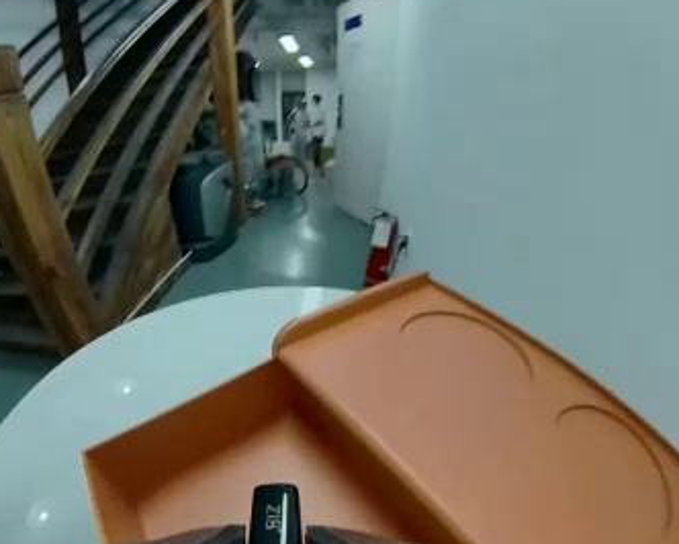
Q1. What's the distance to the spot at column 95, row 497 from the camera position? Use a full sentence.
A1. The camera is separated from the spot at column 95, row 497 by 0.08 m.

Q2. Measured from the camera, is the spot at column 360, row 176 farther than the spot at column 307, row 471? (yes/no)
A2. yes

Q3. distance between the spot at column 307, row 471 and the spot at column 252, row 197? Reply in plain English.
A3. Straight-line distance, the spot at column 307, row 471 to the spot at column 252, row 197: 3.38 m.

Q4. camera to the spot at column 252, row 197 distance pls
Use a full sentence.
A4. The z-distance from the camera to the spot at column 252, row 197 is 3.29 m.

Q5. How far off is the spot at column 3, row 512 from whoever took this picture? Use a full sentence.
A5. Along the camera's viewing axis, the spot at column 3, row 512 is 0.08 m out.

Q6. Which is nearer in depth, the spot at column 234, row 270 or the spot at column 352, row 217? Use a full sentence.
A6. For the spot at column 234, row 270 versus the spot at column 352, row 217, closer to the camera is the spot at column 234, row 270.

